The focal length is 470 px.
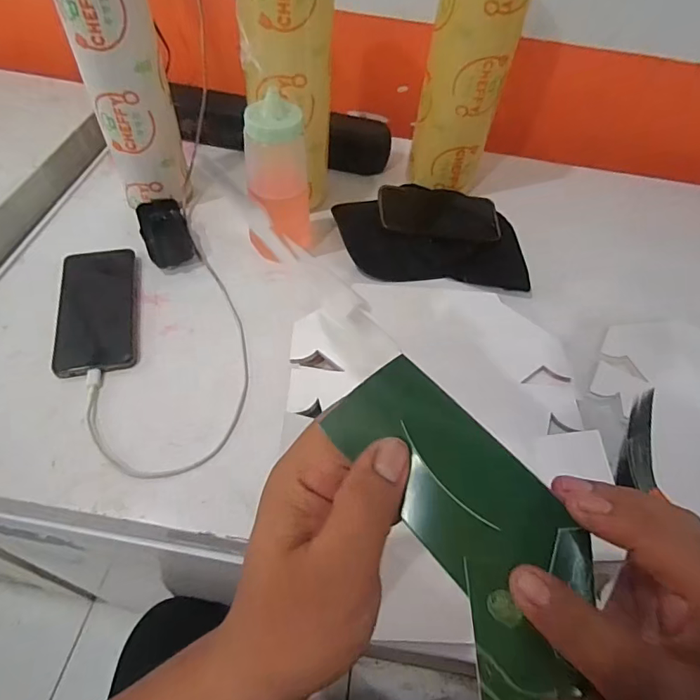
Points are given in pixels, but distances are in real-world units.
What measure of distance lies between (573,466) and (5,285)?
61.9cm

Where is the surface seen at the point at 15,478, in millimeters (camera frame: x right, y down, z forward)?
(-290, 111, 406)

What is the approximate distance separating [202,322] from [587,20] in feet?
2.234

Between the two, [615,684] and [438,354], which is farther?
[438,354]

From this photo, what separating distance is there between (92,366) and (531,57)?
82.2cm

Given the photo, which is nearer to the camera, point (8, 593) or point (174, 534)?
point (174, 534)

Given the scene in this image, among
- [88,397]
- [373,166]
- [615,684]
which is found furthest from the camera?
[373,166]

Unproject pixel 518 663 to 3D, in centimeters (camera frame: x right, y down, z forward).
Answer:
(6.3, 11.7, 17.5)

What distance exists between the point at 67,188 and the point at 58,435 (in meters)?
0.395

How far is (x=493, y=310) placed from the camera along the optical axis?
1.727ft

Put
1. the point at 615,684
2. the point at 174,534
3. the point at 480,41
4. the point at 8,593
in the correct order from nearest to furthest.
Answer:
the point at 615,684, the point at 174,534, the point at 480,41, the point at 8,593

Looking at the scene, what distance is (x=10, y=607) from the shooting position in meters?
1.039

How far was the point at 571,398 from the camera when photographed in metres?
0.462

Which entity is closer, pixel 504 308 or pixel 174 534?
pixel 174 534

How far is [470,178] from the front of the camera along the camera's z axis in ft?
2.178

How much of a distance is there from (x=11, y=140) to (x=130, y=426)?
525mm

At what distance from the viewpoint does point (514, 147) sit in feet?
2.937

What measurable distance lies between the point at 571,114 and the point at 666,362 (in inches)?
20.92

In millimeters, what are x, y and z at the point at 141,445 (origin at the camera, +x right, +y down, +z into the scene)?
(-192, 88, 432)

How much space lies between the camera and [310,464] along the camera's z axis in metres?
0.201

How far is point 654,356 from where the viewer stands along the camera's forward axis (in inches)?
21.60

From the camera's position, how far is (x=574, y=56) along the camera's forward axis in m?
0.768

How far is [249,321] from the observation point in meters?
0.517
